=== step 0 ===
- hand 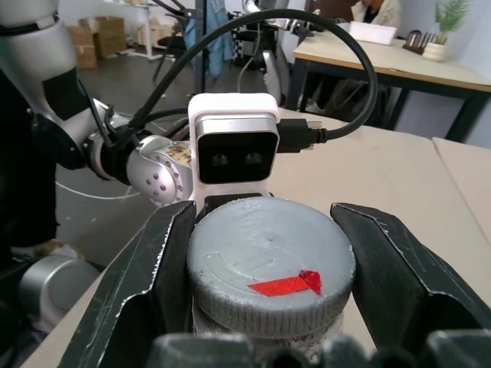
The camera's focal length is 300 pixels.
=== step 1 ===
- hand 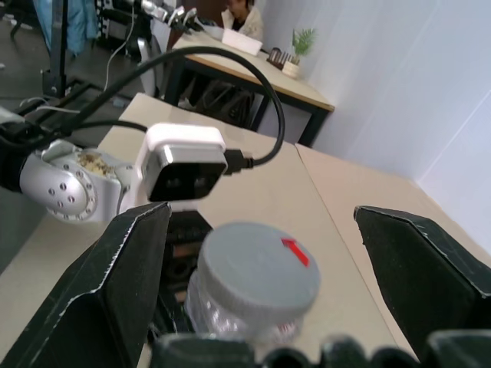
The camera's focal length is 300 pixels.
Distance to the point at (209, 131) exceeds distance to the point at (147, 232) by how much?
10.2 cm

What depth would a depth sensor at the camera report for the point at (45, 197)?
24.7 cm

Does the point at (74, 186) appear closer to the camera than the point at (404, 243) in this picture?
No

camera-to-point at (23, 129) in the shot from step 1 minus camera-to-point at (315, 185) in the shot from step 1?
-40.5 cm

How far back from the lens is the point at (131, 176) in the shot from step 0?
28.2 cm

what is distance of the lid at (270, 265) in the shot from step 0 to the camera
7.6 cm

